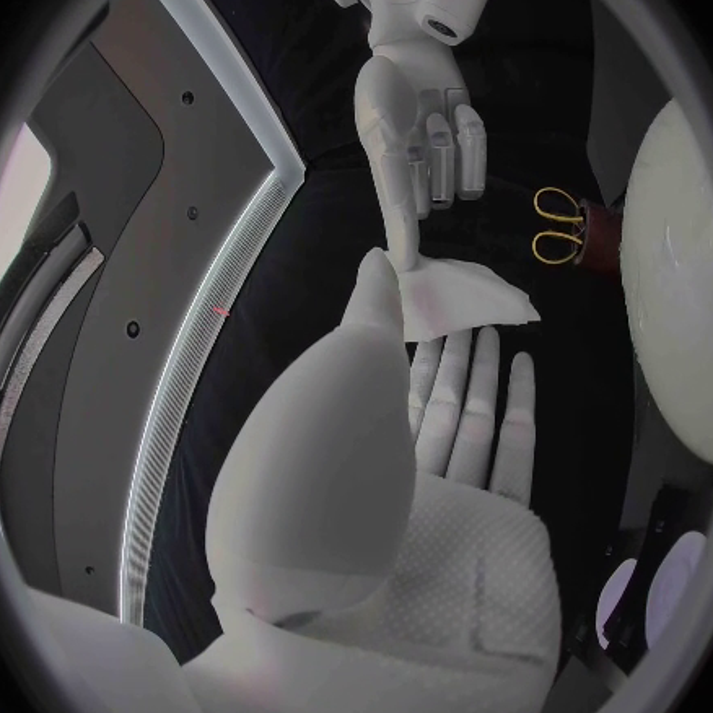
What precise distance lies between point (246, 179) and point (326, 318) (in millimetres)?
931

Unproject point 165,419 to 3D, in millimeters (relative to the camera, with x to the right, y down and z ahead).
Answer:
(-1085, 283, 958)

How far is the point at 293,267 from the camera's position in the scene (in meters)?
1.01

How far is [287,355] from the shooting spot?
0.84 m

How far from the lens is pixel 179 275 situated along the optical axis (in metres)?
0.94

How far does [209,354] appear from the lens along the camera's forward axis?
1.11m

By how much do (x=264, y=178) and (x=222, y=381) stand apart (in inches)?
39.13

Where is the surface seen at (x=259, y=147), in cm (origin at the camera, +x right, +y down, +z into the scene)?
(-58.9, -101.8, 104.2)

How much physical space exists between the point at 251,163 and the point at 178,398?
46.17 inches

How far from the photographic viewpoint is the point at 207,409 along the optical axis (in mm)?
962

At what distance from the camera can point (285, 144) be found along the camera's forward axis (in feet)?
3.74

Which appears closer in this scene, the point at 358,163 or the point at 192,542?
the point at 192,542

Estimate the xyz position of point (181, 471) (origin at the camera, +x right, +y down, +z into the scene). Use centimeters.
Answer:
(-95.1, 49.7, 91.7)

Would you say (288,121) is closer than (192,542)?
No

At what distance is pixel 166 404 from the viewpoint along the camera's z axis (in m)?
0.96

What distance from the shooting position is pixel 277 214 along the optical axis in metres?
1.25

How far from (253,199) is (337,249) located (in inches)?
27.07

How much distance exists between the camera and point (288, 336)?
2.864 ft

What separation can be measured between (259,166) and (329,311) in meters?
0.96

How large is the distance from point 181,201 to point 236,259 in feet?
1.39
